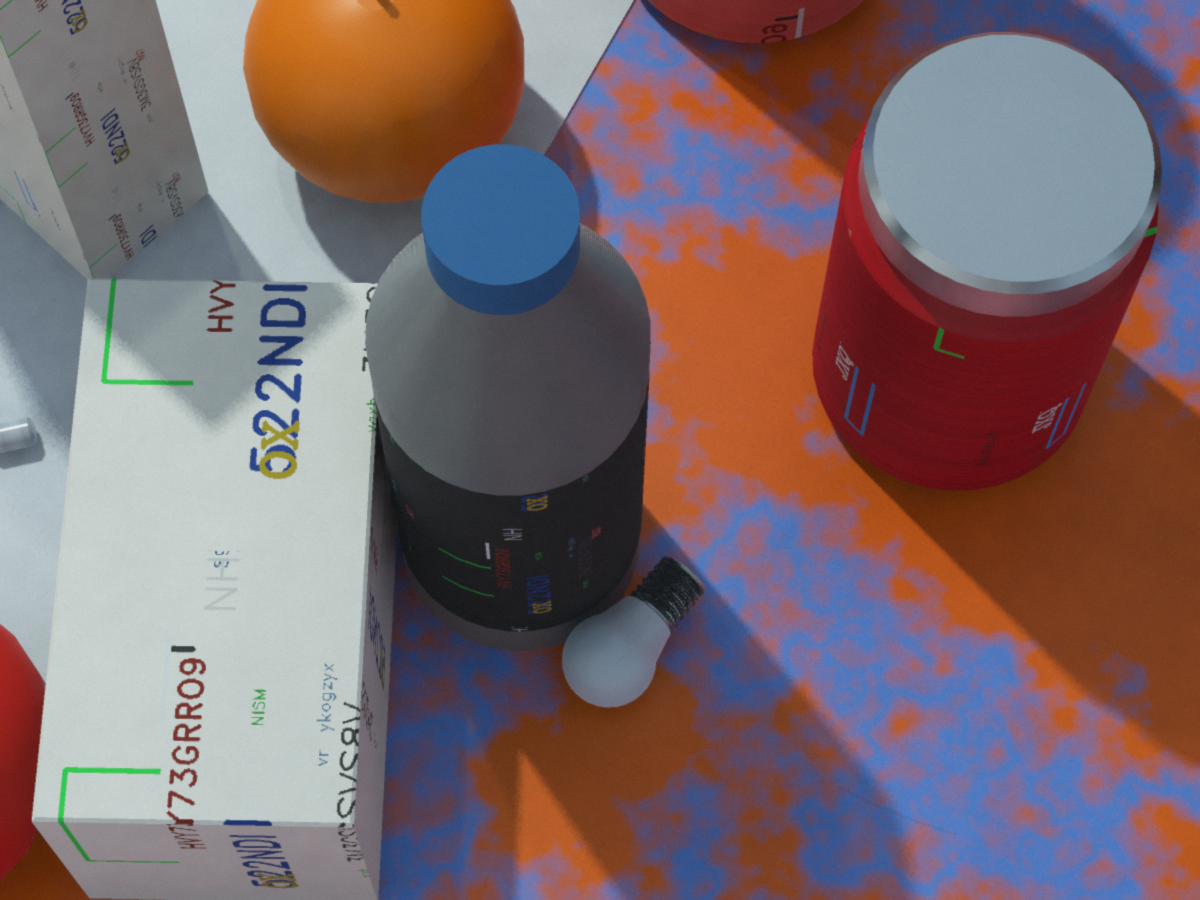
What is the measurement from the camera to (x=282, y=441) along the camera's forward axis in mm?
589

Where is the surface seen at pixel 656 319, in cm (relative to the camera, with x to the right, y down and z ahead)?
(1.5, -3.4, 68.2)

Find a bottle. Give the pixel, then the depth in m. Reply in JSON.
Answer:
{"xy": [512, 403], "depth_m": 0.526}

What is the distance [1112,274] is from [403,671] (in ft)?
0.649

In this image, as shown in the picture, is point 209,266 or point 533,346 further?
point 209,266

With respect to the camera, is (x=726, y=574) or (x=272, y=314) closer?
(x=272, y=314)

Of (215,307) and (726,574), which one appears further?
(726,574)

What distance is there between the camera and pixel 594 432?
538mm

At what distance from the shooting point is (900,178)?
0.570m

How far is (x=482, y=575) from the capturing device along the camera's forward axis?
0.599 meters

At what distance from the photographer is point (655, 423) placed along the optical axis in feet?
2.200

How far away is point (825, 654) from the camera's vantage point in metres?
0.647

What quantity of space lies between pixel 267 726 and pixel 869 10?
0.276 metres

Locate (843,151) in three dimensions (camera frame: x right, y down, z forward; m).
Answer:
(0.065, -0.079, 0.701)

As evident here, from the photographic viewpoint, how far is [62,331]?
67.9 centimetres

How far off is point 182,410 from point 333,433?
1.36 inches

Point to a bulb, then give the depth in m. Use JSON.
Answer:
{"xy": [629, 636], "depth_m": 0.626}

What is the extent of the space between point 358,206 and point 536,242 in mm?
204

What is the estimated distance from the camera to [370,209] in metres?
0.693
